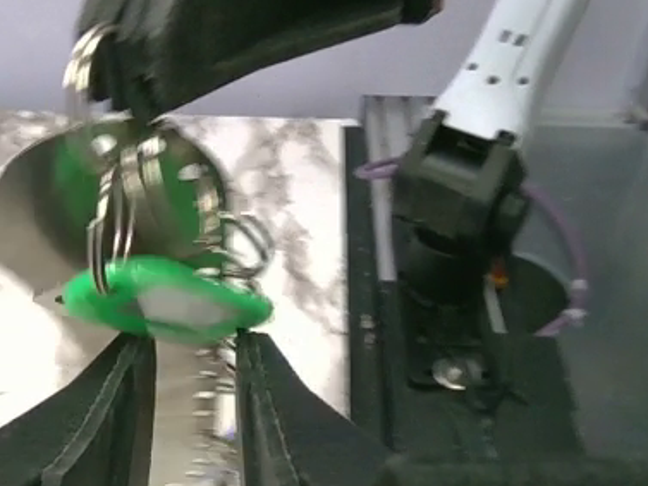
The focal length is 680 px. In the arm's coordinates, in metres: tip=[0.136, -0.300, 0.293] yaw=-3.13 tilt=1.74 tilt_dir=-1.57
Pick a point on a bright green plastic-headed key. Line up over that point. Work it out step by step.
Bright green plastic-headed key: pixel (160, 297)
Where the gripper would land: (195, 347)
Gap right in the picture ≈ -0.004 m
Gap up in the picture ≈ -0.009 m (measured in the arm's xy plane; from this camera angle, the point appears above the landing spot)
Picture right, in the arm's axes = (cos(yaw), sin(yaw)) = (cos(-3.13), sin(-3.13)) = (-1.000, -0.012)
Picture up, in the arm's axes = (-sin(yaw), cos(yaw)) = (0.012, -1.000)
Move = gap right × picture right + gap up × picture up = -0.004 × (-1.000, -0.012) + (-0.009) × (0.012, -1.000) = (0.004, 0.009) m
Goal = tip + move = (0.136, -0.300) + (0.004, 0.009) = (0.140, -0.291) m
Distance to move = √(0.004² + 0.009²) = 0.010 m
Lined up already (within 0.02 m)? 0.010 < 0.02, so yes
